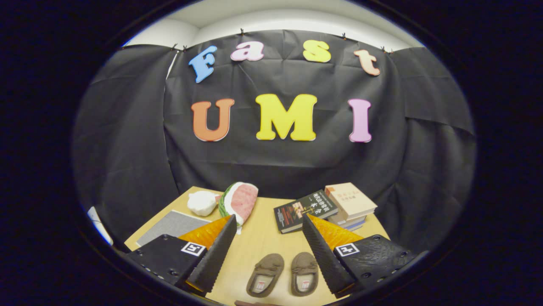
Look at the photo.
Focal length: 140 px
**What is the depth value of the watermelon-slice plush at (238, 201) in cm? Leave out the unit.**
54.7

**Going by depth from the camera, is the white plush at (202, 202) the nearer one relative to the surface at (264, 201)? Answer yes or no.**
yes

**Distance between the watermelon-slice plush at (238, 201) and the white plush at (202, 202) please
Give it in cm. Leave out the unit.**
18.3

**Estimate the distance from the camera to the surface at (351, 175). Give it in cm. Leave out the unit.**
79.2

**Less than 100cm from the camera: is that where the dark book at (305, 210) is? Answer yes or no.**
yes

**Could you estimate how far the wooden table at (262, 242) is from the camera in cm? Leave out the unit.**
43.3

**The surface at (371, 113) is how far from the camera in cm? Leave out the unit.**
69.0

